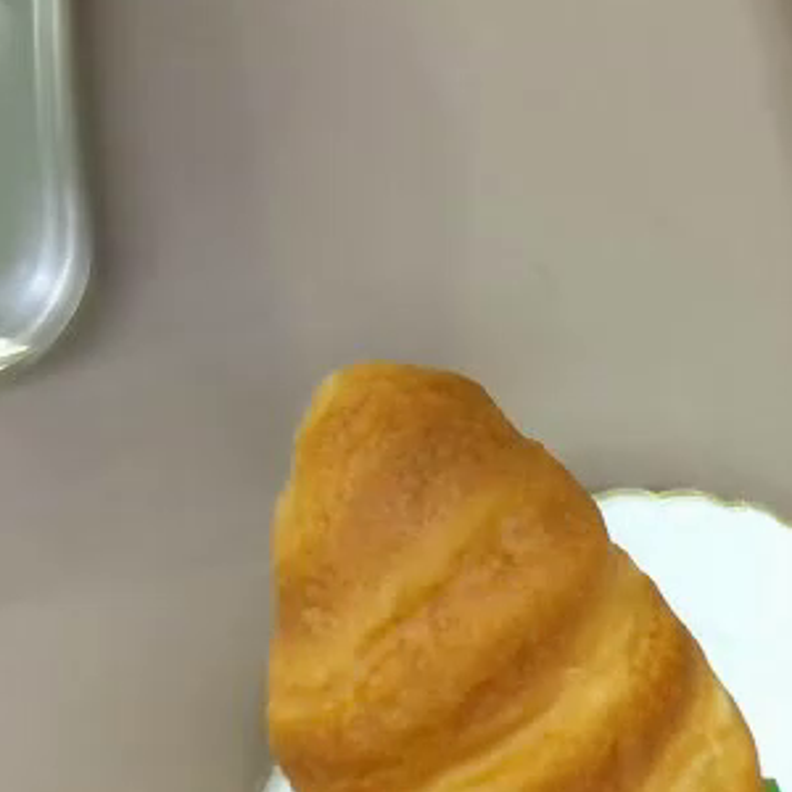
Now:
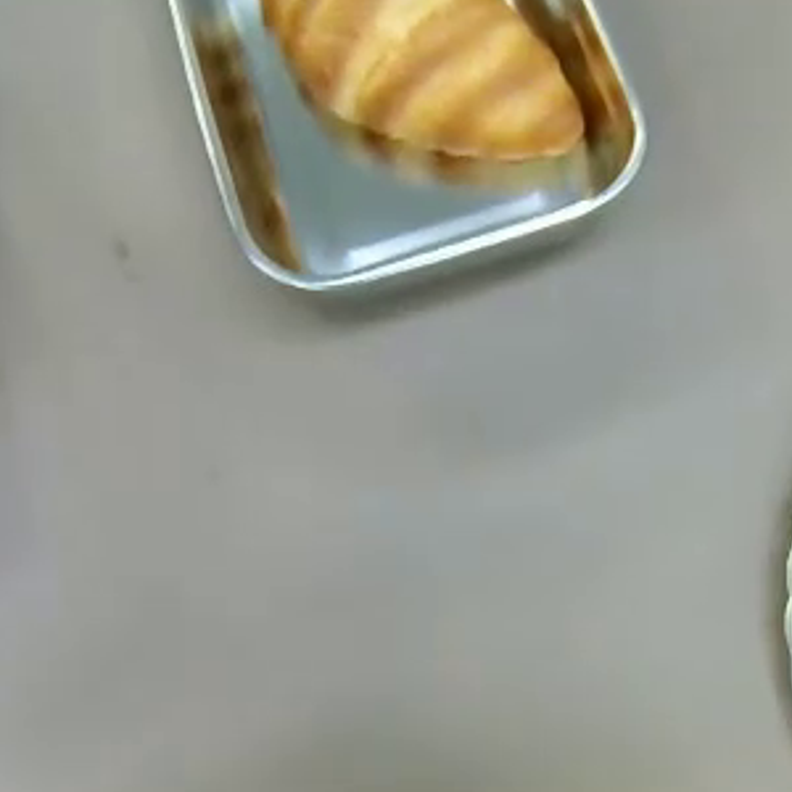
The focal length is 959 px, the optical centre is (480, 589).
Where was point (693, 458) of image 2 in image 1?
[160, 628]
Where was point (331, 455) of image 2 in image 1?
out of view
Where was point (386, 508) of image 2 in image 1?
out of view
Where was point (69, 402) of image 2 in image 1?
out of view
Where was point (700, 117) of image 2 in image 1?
[268, 171]
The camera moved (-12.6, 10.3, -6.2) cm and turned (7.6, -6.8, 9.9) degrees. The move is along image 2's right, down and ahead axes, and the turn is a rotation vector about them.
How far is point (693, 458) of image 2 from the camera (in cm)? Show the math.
Match in image 1: (160, 628)
Lens distortion: too large to triangulate
Depth by eye ≈ 32.5 cm
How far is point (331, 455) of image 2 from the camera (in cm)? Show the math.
Match in image 1: out of view, so can't triangulate
Depth by eye ≈ 32.2 cm
